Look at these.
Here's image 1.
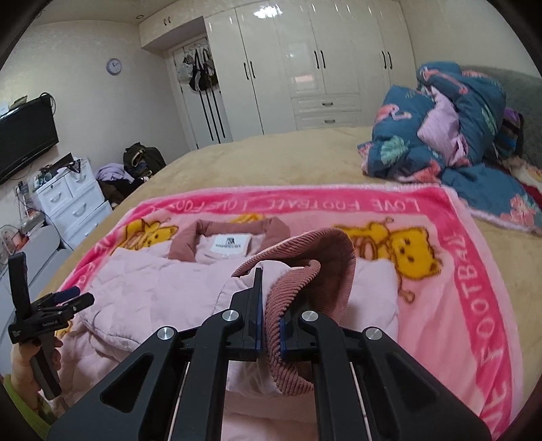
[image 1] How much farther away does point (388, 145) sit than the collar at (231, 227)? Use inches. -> About 3.6in.
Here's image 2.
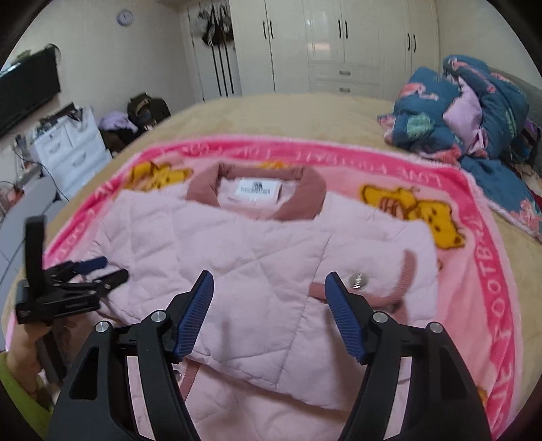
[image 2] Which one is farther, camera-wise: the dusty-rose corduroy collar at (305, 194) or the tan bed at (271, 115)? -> the tan bed
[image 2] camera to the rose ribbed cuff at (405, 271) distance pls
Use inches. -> Roughly 6.4in.
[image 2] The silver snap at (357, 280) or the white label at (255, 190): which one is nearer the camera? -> It's the silver snap.
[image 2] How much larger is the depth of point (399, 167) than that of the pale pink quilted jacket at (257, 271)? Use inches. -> 9.6in.
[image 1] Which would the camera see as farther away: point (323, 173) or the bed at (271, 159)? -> The bed at (271, 159), it's more distant.
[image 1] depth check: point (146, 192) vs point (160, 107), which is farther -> I'd go with point (160, 107).
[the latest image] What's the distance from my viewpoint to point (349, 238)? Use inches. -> Point (349, 238) sits about 8.3in away.
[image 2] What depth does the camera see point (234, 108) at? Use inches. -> I'd say 41.1in.
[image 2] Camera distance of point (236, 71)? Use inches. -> That's 94.4in.
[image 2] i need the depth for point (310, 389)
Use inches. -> I'd estimate 4.6in.
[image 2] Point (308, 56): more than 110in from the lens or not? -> No
